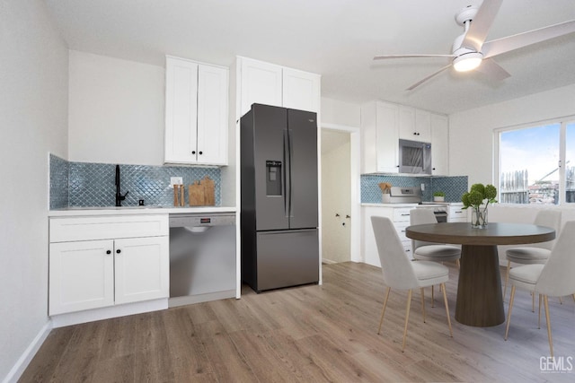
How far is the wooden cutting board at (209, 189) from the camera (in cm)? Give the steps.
Endpoints: (207, 176), (211, 206)
Physical size ≈ 35.9 cm
Apparent size = √((211 - 207)² + (206 - 176)²) = 30 px
Focal length ≈ 300 px
Depth = focal length × physical size / apparent size = 300 × 35.9 / 30 = 359.0 cm
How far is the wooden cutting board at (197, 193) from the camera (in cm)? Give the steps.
Endpoints: (196, 181), (196, 206)
Physical size ≈ 29.4 cm
Apparent size = 206 - 181 = 25 px
Depth = focal length × physical size / apparent size = 300 × 29.4 / 25 = 352.8 cm
